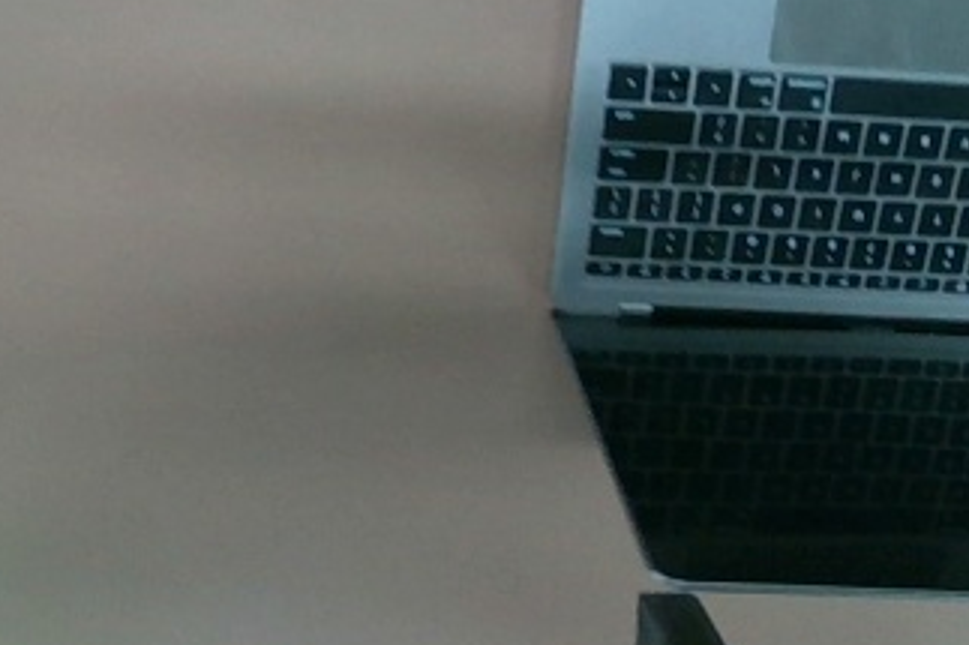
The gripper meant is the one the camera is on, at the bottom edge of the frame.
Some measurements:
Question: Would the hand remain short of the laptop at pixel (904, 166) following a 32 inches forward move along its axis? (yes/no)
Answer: No

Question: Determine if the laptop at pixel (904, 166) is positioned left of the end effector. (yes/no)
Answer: No

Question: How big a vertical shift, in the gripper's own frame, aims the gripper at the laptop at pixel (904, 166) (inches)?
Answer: Up: 1.4 inches

